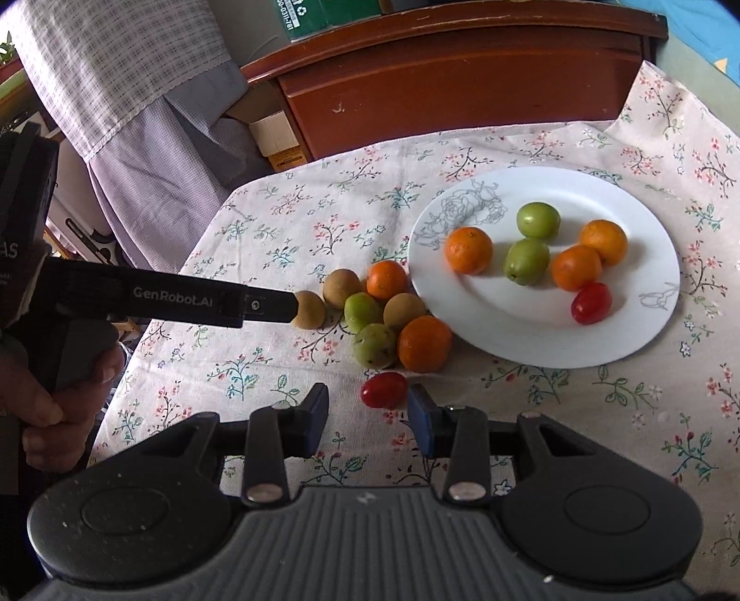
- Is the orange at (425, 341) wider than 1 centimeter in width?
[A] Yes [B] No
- A
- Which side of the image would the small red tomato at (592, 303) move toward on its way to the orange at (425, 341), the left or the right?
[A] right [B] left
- B
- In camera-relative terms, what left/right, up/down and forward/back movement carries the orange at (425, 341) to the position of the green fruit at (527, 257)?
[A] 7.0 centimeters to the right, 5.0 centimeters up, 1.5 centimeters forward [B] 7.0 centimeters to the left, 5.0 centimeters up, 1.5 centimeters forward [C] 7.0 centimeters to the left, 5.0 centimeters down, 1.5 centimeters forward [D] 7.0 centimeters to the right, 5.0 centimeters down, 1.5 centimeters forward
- A
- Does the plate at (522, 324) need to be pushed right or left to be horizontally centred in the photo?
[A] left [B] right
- A
